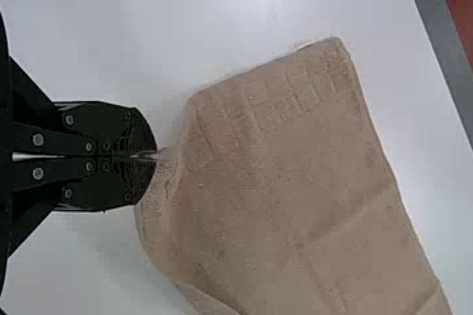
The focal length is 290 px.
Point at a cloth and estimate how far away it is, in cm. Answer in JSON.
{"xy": [276, 230], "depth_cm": 34.8}
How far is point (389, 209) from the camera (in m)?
0.41
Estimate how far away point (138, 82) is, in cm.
27.7
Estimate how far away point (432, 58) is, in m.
0.44
